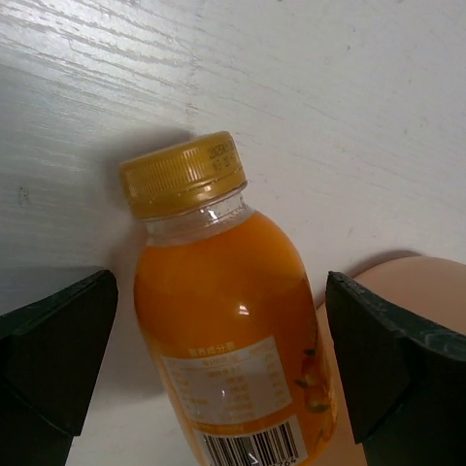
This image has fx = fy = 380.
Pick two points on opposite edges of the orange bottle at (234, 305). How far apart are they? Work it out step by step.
Real span ≈ 5.7 cm
Edges: (142, 332), (308, 285)
Span in pixels = √((308 - 142)² + (332 - 285)²) = 173 px
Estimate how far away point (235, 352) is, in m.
0.114
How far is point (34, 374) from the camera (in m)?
0.089
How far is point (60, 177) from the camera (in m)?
0.127
